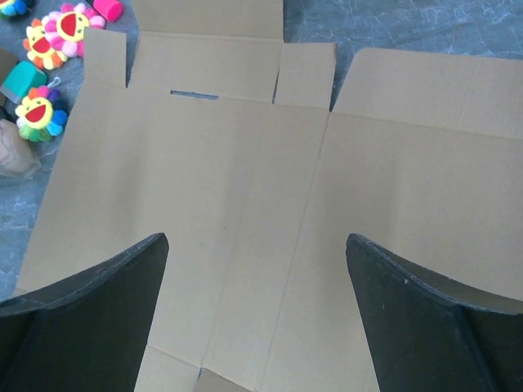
**If the photo were rotated a quarter turn clockwise, would the flower-shaped toy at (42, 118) end up nearer the top or bottom?**
top

**Which way, left or right, should you tell someone standing behind the camera and facing the same way to turn so the flower-shaped toy is straight ahead?**
left

